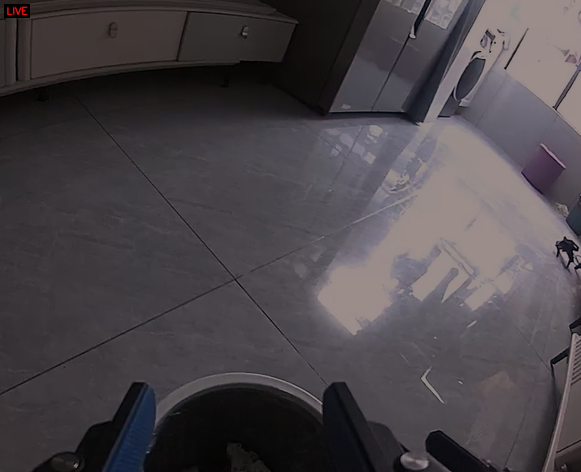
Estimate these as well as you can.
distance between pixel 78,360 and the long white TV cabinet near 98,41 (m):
1.03
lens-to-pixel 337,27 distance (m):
1.48
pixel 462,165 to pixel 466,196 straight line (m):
0.46
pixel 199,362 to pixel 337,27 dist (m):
1.49
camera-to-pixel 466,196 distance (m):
1.82
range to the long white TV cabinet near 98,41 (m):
1.01
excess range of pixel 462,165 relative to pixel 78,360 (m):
1.63
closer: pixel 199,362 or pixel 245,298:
pixel 199,362
